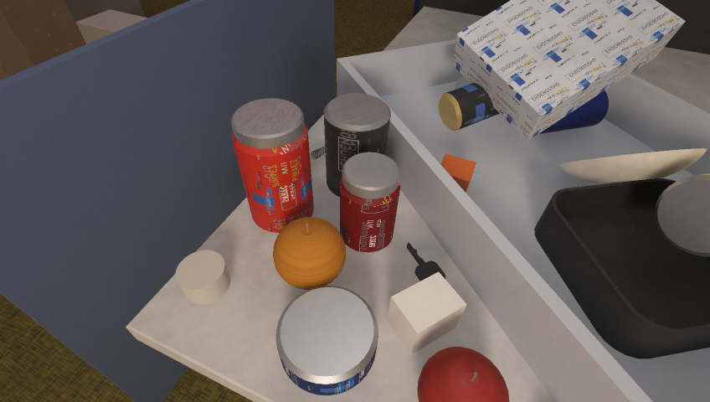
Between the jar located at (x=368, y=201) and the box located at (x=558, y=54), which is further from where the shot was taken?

the box

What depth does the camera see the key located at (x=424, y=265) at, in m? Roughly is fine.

0.39 m

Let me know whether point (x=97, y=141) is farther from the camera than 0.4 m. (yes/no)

yes

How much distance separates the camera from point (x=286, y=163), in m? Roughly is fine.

0.35 m

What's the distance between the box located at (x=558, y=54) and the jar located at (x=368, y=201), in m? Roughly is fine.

0.30 m

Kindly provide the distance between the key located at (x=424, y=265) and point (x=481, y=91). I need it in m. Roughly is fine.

0.25 m

